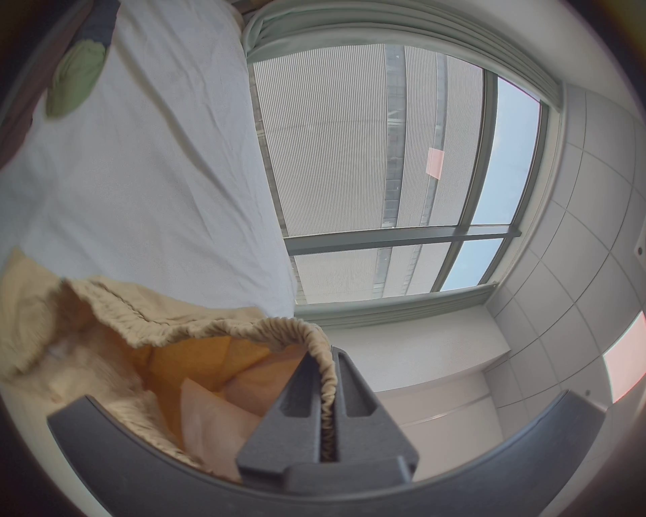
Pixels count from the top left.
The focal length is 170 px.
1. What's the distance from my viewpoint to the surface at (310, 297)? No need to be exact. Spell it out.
one hundred seventy-three centimetres
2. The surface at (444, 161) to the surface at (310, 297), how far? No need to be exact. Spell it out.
one hundred sixty-six centimetres
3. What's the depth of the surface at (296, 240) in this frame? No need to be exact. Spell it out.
one hundred forty-two centimetres
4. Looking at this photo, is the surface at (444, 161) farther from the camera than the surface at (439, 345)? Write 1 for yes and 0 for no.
0
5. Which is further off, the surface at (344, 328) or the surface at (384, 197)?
the surface at (344, 328)
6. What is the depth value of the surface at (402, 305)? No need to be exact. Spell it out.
one hundred seventy-six centimetres
